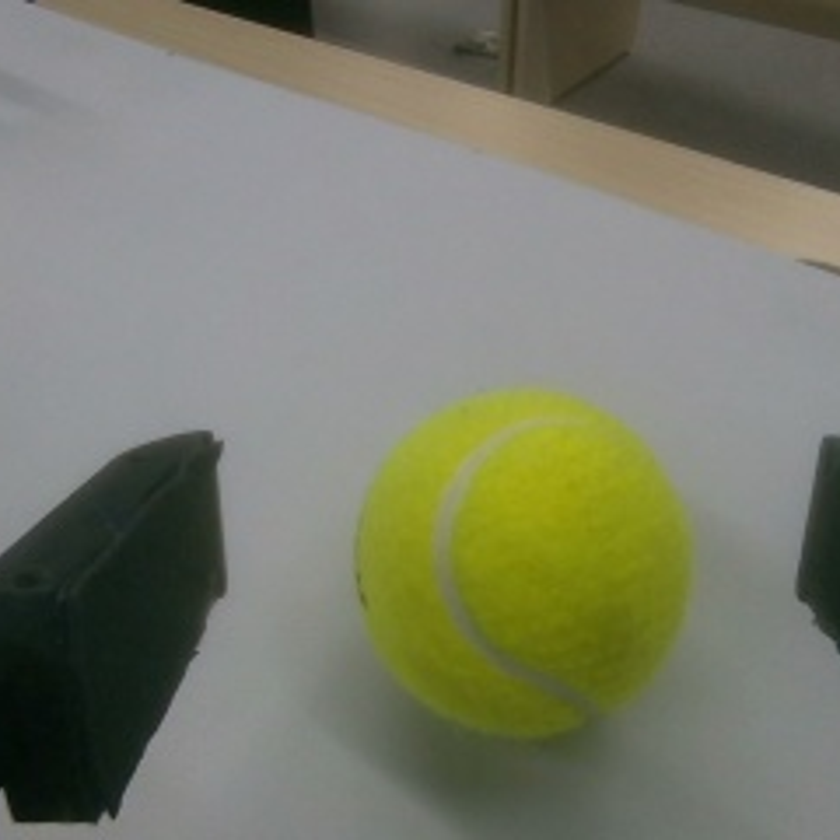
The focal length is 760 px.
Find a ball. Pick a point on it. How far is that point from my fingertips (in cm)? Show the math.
Where the fingertips would meet: at (502, 478), depth ≈ 11.2 cm
Ball: at (526, 561), depth ≈ 12.3 cm
Forward = object depth − fingertip depth = 12.3 − 11.2 = 1.1 cm
Right of the fingertips ≈ 0.5 cm
Down from the fingertips ≈ 1.4 cm
Straight-line distance = √(forward² + right² + down²) = √(1.1² + 0.5² + 1.4²) = 1.8 cm
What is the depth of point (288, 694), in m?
0.169
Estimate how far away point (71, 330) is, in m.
0.252
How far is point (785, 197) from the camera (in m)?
0.351
